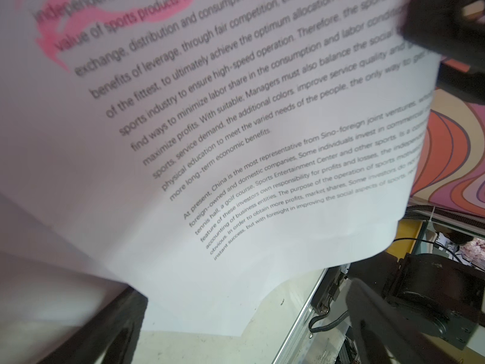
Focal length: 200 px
### Determine the lateral and vertical displacement of the end effector required to align it with the files at x=201, y=126 in the end effector's frame.
0.017 m left, then 0.067 m up

### If the gripper moves 0.06 m in the direction it points, is it still short of the files at x=201, y=126, or not? Yes or no?
no

